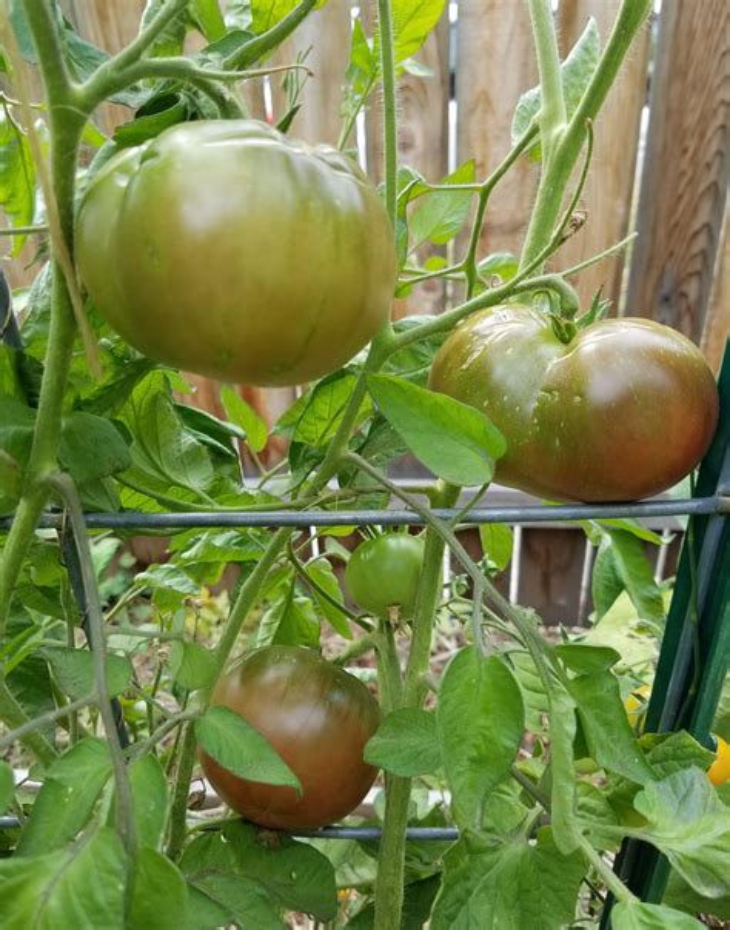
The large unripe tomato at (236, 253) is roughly 97 mm across.
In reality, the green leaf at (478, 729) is 29 mm wide.
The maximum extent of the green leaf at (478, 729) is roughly 62 mm.
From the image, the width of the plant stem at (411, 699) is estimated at 10 mm.
